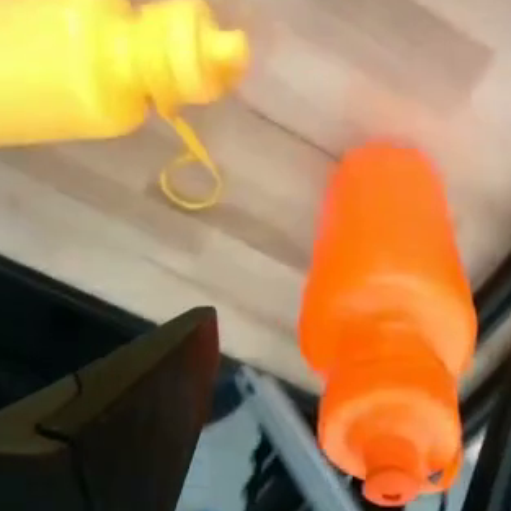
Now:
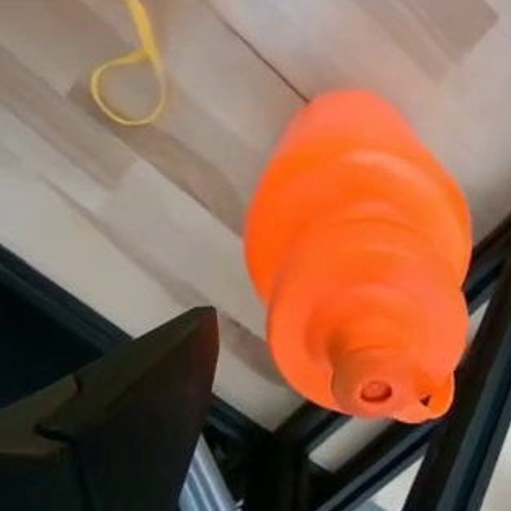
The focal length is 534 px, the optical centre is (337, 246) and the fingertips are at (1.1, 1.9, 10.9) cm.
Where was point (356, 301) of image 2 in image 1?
[380, 427]
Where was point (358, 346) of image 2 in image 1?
[382, 464]
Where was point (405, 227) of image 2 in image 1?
[415, 363]
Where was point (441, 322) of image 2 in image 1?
[441, 429]
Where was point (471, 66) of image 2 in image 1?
[477, 100]
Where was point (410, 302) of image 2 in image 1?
[418, 425]
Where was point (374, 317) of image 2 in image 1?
[393, 438]
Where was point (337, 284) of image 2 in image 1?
[364, 416]
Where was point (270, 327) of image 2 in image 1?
[322, 433]
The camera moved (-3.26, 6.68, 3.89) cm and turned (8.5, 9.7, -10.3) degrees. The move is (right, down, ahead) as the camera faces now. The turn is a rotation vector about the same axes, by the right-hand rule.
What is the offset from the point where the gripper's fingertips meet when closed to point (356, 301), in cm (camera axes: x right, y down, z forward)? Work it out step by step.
In image 1: (380, 427)
Lens distortion: small
Corrected for the turn = (380, 427) rotated by (-8.5, -9.7, 10.3) degrees = (247, 519)
Disparity in y = 519 - 301 = 218 px
Pixels from centre = 519 - 246 = 273 px
Depth = (focal length * move down - pixels from centre * move ahead) / disparity = (534 * 6.68 - 273 * 3.89) / 218 = (3567.12 - 1061.97) / 218 = 2505.15 / 218 = 11.5 cm
Right of the camera = (x - centre x) * depth / focal length = (356 - 337) * 11.5 / 534 = 0.4 cm
Down from the camera = (y - centre y) * depth / focal length = (301 - 246) * 11.5 / 534 = 1.2 cm
From the fingertips = (right, down, depth) - fingertips = (0.4, 1.2, 11.5) - (1.1, 1.9, 10.9) = (-0.7, -0.7, 0.6) cm
Between the fingers? maybe
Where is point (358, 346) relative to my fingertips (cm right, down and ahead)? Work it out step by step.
In image 1: (382, 464)
Lens distortion: small
Corrected for the turn = (382, 464) rotated by (-8.5, -9.7, 10.3) degrees = (241, 561)
Disparity in y = 561 - 346 = 215 px
Pixels from centre = 561 - 246 = 315 px
Depth = (focal length * move down - pixels from centre * move ahead) / disparity = (534 * 6.68 - 315 * 3.89) / 215 = (3567.12 - 1225.35) / 215 = 2341.77 / 215 = 10.9 cm
Right of the camera = (x - centre x) * depth / focal length = (358 - 337) * 10.9 / 534 = 0.4 cm
Down from the camera = (y - centre y) * depth / focal length = (346 - 246) * 10.9 / 534 = 2.0 cm
From the fingertips = (right, down, depth) - fingertips = (0.4, 2.0, 10.9) - (1.1, 1.9, 10.9) = (-0.7, 0.1, 0.0) cm
Between the fingers? yes
